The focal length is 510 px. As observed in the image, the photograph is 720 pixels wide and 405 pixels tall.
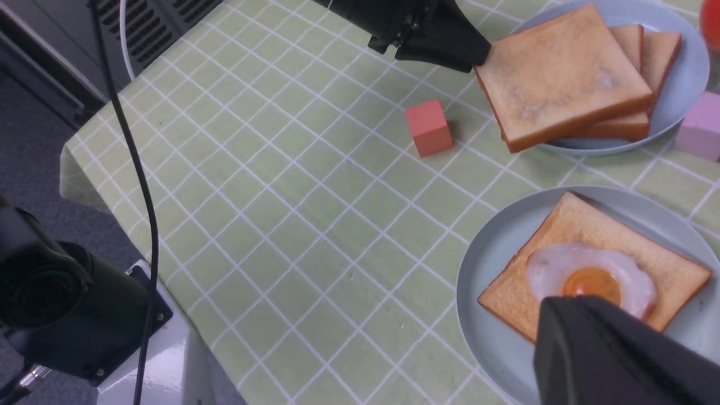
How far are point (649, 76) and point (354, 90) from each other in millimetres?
294

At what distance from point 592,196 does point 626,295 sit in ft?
0.301

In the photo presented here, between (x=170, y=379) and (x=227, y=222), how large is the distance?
0.533 feet

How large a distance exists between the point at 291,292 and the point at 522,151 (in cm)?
25.1

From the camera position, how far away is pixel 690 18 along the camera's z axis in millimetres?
487

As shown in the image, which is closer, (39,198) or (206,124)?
(206,124)

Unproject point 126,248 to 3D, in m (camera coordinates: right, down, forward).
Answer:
(-0.728, 0.109, 1.527)

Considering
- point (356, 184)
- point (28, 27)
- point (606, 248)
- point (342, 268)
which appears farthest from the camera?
point (28, 27)

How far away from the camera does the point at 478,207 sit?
0.459m

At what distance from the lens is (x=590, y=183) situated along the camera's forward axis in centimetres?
43.7

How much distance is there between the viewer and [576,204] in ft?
1.331

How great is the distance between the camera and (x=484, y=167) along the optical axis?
1.566 feet

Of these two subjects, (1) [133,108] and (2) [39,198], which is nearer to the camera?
(1) [133,108]

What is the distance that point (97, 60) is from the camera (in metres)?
0.865

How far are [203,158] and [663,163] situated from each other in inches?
18.62

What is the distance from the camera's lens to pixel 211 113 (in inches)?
24.94

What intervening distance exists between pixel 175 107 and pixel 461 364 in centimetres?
48.9

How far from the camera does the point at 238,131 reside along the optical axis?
604 millimetres

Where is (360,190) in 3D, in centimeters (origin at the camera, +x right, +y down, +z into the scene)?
(-1.1, -2.1, 50.9)

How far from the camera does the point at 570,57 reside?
450mm

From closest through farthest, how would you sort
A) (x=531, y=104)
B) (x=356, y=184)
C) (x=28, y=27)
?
(x=531, y=104) < (x=356, y=184) < (x=28, y=27)

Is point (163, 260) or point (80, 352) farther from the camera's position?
point (163, 260)

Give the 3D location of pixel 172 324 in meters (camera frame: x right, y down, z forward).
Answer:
(-0.189, 0.107, 0.488)
